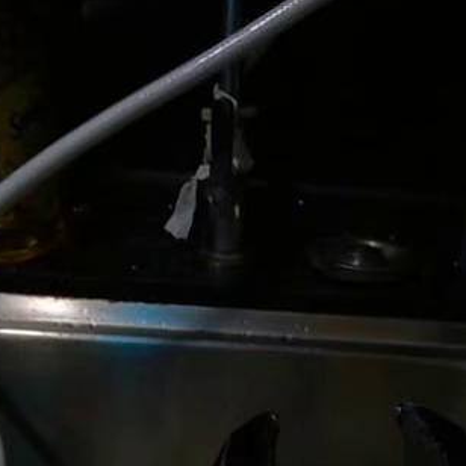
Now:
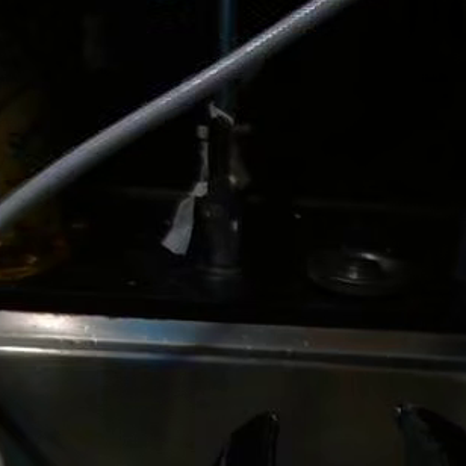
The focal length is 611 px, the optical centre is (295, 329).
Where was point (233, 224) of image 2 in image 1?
[235, 209]
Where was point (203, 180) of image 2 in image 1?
[206, 163]
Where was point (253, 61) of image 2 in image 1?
[257, 41]
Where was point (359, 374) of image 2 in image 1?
[360, 361]
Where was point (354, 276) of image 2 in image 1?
[356, 262]
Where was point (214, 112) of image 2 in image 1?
[217, 94]
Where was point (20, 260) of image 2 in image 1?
[20, 243]
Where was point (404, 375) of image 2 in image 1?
[406, 363]
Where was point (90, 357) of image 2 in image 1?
[88, 341]
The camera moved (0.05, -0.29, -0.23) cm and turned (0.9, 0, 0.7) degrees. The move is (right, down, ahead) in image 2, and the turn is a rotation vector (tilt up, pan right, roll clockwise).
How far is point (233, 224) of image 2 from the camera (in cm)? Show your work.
Match in image 1: (235, 209)
Lens distortion: small
Corrected for the turn = (235, 209) rotated by (-0.9, 0, -0.7) degrees = (234, 220)
Disparity in y = 220 - 224 = -4 px, too small to triangulate
Estimated depth ≈ 40.5 cm
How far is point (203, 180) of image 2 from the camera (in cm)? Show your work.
Match in image 1: (206, 163)
Lens distortion: small
Corrected for the turn = (206, 163) rotated by (-0.9, 0, -0.7) degrees = (204, 174)
Disparity in y = 174 - 180 = -6 px, too small to triangulate
Estimated depth ≈ 38.6 cm
